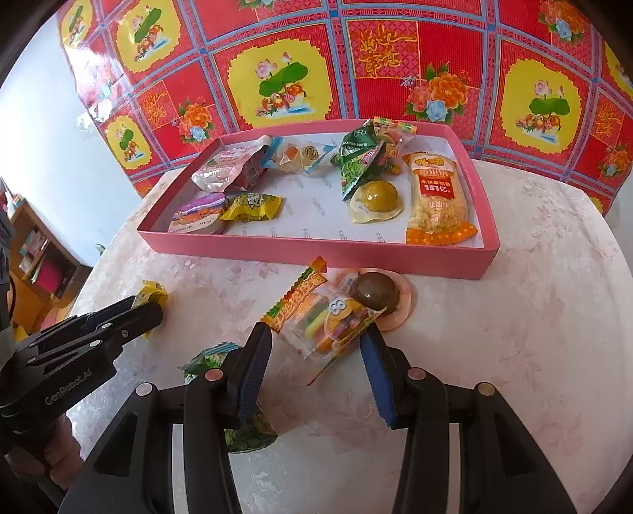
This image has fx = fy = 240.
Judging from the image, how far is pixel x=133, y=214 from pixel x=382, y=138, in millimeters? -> Approx. 322 millimeters.
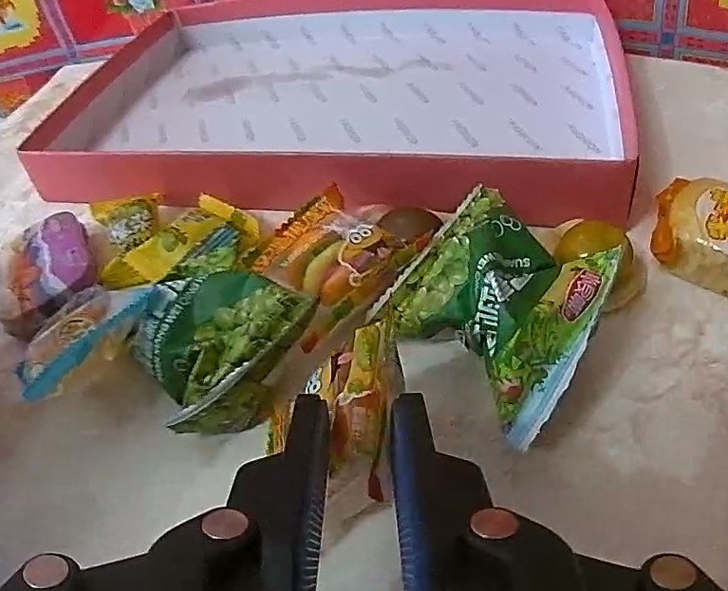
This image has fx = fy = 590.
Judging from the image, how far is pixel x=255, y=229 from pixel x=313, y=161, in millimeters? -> Approx. 34 millimeters.
